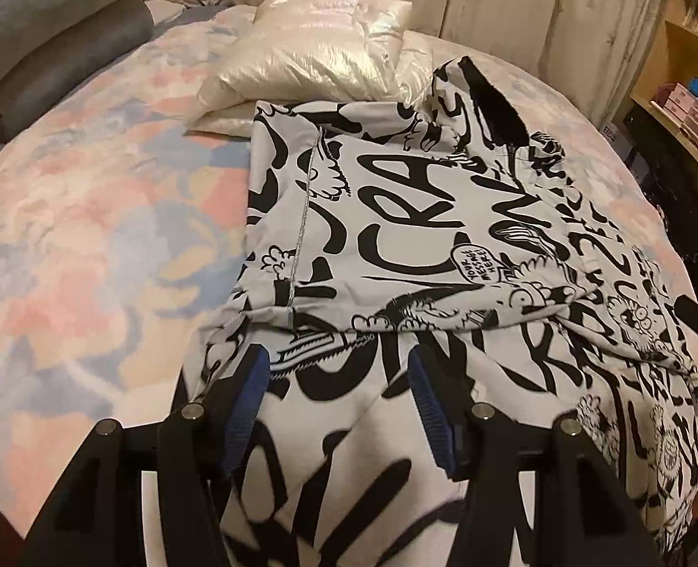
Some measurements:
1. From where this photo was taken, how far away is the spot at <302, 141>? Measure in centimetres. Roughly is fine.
About 32 cm.
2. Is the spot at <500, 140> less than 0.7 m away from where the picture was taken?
Yes.
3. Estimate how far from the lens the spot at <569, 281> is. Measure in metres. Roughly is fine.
About 0.30 m.
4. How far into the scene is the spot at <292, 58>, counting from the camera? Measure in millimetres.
About 302 mm.
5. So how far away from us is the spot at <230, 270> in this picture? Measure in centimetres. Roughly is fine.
About 26 cm.
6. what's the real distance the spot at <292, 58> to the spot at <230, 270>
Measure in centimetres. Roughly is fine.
About 26 cm.
